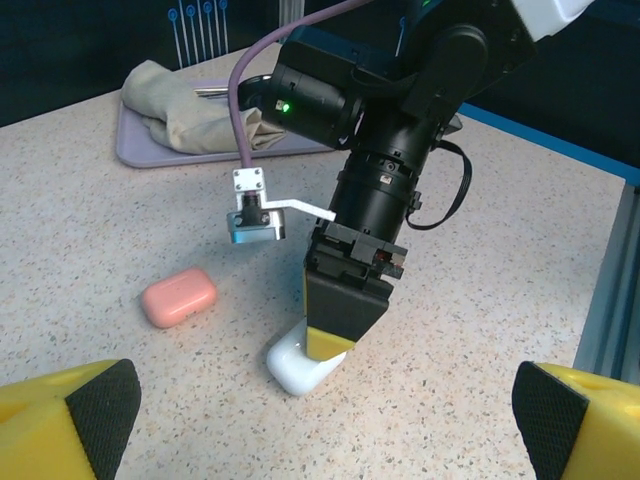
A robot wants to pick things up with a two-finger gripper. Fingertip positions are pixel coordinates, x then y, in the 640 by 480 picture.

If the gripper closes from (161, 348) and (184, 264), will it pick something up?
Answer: Yes

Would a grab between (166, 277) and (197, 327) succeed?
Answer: Yes

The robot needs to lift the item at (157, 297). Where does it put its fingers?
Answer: [[138, 337], [221, 273]]

